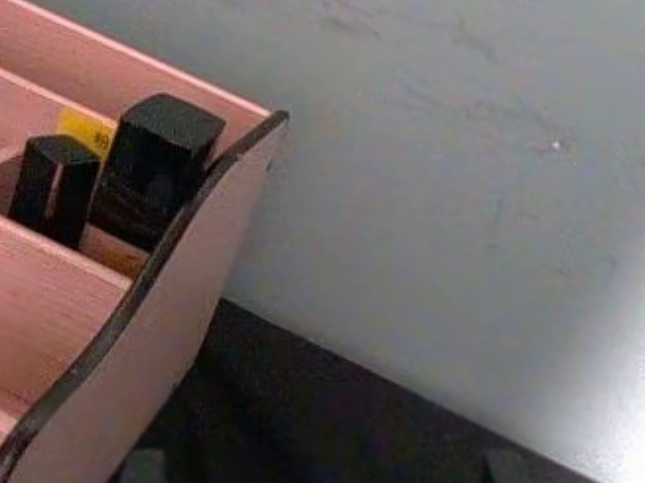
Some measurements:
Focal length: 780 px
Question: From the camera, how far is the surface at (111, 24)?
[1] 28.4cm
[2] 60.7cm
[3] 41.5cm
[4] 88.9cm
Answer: 3

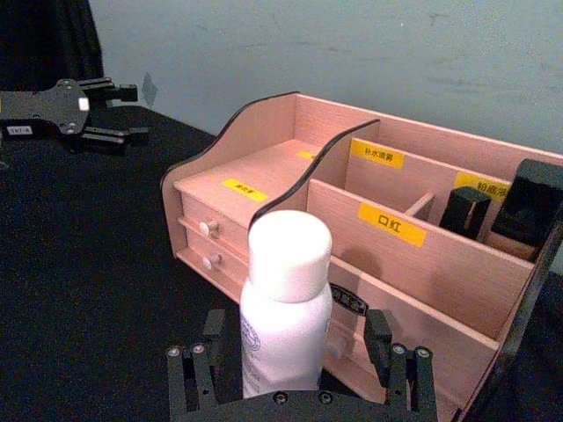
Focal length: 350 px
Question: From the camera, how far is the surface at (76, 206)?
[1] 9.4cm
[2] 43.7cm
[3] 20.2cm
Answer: 2

